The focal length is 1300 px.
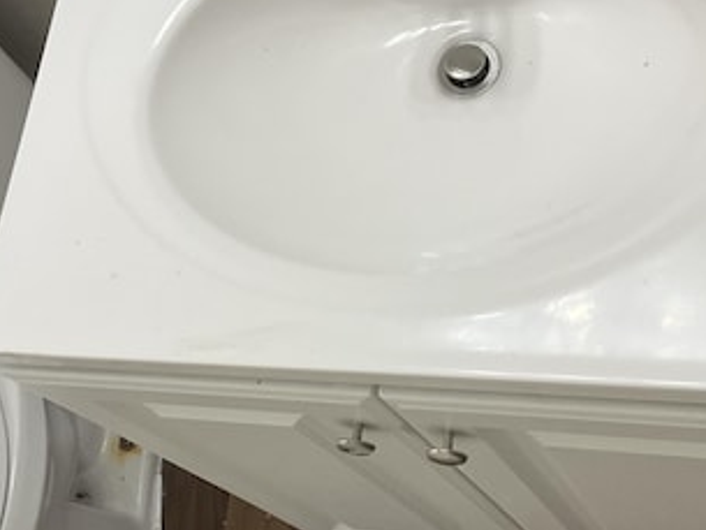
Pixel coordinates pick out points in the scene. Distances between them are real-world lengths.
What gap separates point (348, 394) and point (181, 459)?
370 millimetres

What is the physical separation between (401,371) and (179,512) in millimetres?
1005

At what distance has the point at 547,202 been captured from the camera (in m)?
0.92

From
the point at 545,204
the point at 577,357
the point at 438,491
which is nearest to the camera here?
the point at 577,357

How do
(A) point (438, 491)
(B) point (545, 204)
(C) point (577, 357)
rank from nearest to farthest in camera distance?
(C) point (577, 357)
(B) point (545, 204)
(A) point (438, 491)

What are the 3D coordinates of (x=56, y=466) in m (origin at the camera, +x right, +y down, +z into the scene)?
(-0.34, 0.23, 1.50)

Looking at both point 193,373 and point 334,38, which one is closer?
point 193,373

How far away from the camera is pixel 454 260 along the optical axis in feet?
2.98

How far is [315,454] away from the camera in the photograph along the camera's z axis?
1.08m

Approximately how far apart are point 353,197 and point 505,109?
0.44 feet

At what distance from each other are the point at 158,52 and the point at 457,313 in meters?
0.33

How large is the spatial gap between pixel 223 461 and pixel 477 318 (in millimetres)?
435

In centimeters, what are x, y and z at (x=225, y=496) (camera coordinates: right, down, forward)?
(-17, 31, 174)

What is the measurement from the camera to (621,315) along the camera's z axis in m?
0.77

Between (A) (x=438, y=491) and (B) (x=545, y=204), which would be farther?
(A) (x=438, y=491)

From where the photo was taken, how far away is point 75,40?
1.00 m

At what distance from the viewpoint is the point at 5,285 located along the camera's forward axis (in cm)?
92

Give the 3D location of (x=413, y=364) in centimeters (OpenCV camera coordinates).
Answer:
(4, 6, 80)

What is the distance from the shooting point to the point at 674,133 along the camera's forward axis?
0.88 meters

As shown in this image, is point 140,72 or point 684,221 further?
point 140,72

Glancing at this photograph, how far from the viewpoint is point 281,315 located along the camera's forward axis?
0.85 metres

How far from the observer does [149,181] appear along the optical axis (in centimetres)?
92

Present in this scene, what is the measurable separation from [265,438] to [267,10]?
0.34 m
